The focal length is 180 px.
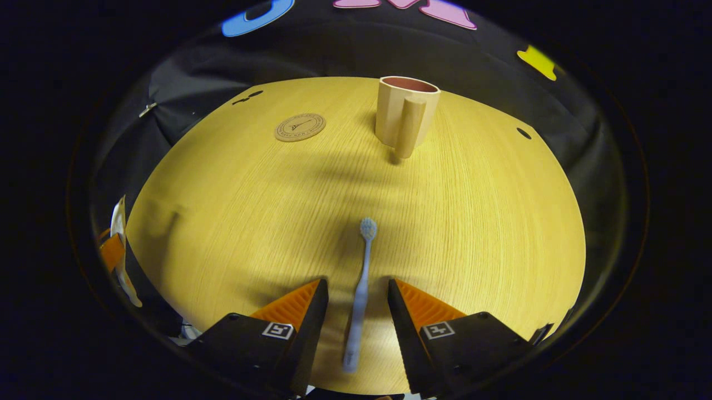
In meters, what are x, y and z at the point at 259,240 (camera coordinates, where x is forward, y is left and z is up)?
(0.163, 0.100, -0.041)

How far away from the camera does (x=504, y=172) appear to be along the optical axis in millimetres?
209

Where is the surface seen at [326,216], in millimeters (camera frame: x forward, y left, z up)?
(178, 29, -12)

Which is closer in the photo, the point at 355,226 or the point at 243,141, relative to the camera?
the point at 355,226

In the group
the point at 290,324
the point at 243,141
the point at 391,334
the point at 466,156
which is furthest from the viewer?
the point at 243,141

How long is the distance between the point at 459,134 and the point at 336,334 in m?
0.366

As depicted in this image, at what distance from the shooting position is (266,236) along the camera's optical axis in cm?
16.6

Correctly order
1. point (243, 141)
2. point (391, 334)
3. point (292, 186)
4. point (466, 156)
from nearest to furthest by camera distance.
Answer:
point (391, 334) < point (292, 186) < point (466, 156) < point (243, 141)

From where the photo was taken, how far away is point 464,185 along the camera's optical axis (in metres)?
0.195

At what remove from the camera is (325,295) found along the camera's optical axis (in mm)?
126

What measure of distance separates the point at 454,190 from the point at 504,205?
3.27 inches

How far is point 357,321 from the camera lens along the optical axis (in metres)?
0.118

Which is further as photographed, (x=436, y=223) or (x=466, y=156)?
(x=466, y=156)

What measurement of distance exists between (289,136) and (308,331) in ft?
0.933

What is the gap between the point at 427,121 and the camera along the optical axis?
19.8 cm

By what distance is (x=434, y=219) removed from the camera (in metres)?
0.173

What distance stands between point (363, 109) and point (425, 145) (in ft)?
0.498

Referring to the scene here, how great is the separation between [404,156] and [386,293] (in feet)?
0.534

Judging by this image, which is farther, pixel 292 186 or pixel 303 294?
pixel 292 186

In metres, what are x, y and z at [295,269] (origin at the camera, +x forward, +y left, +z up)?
(0.149, 0.056, -0.066)

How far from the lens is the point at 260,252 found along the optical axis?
0.157 meters

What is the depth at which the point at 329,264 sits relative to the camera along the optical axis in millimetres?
152

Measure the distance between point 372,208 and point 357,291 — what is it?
0.094m
